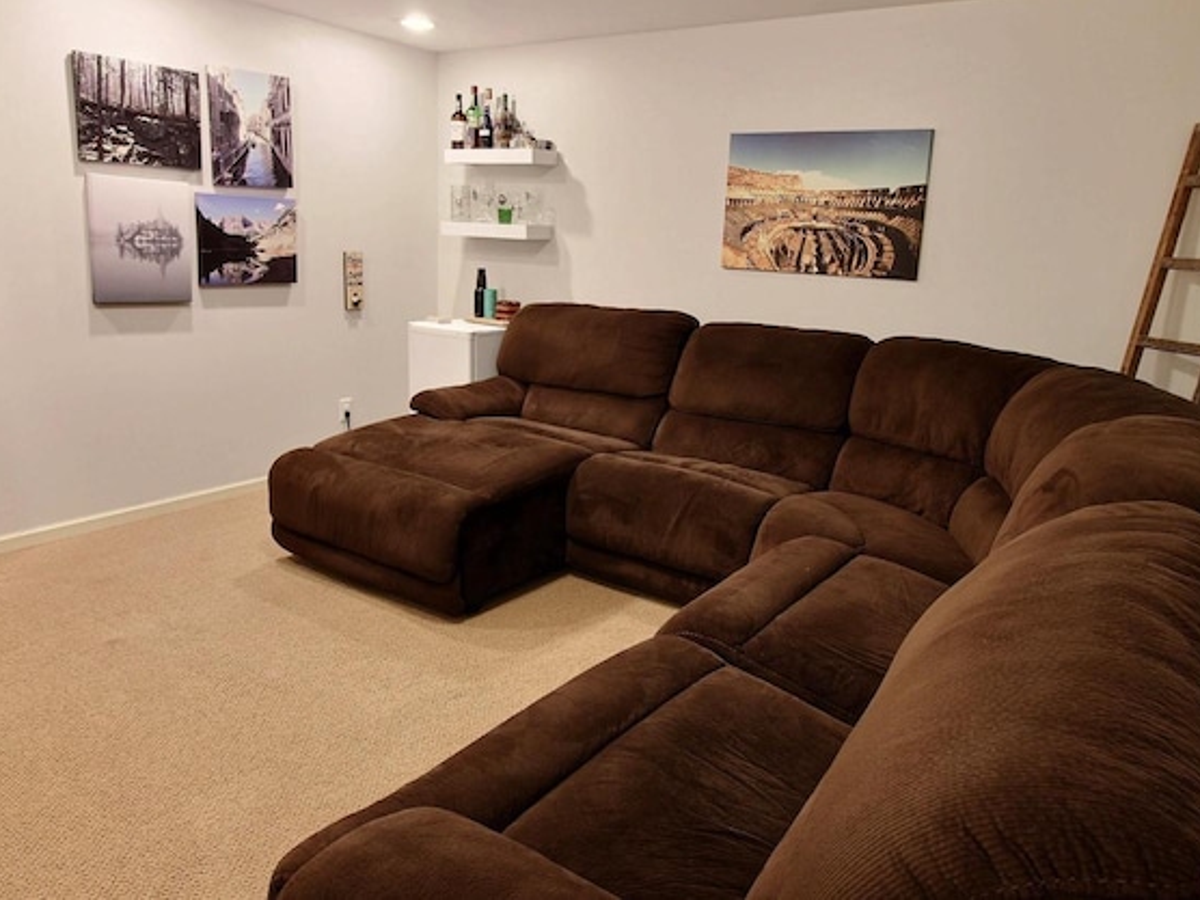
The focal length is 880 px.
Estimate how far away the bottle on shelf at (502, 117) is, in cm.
494.1
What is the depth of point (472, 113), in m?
4.984
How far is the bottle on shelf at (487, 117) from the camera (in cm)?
495.7
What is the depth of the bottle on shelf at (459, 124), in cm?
504.9
